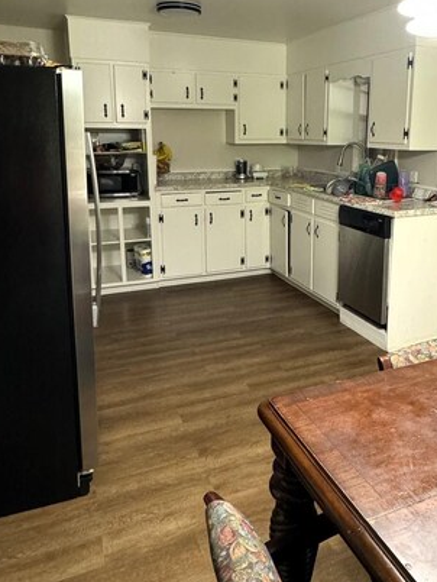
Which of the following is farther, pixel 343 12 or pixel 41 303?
pixel 343 12

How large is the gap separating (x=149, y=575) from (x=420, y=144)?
308cm

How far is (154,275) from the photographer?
4.93 m

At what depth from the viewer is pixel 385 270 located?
3.31 m

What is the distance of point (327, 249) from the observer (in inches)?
161

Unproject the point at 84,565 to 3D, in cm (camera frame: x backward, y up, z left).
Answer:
(-197, -95, 45)

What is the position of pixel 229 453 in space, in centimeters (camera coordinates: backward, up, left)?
(-246, -75, -8)

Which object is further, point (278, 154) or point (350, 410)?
point (278, 154)

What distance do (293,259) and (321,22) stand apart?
2.23 meters

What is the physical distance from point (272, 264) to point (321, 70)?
82.0 inches

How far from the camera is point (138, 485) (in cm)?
232

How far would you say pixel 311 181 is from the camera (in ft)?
16.9

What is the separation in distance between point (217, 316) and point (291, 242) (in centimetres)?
114

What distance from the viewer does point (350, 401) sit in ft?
4.47

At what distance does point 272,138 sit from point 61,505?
160 inches

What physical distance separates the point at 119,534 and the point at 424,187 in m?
3.06

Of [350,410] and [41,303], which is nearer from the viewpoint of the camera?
[350,410]

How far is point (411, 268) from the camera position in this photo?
10.9ft

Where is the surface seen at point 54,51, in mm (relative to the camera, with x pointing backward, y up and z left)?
(-4996, 2536, 1670)

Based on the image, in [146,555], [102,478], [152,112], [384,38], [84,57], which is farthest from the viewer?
[152,112]

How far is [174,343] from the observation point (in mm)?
3727

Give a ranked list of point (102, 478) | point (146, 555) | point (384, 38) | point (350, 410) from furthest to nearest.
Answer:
point (384, 38), point (102, 478), point (146, 555), point (350, 410)

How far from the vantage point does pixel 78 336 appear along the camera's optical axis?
2.10 metres
